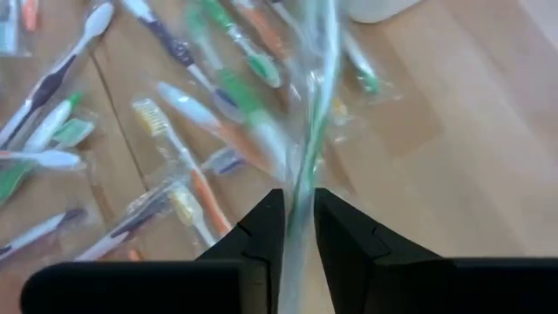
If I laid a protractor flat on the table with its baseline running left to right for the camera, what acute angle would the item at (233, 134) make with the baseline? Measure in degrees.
35 degrees.

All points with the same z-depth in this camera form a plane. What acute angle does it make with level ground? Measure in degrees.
11 degrees.

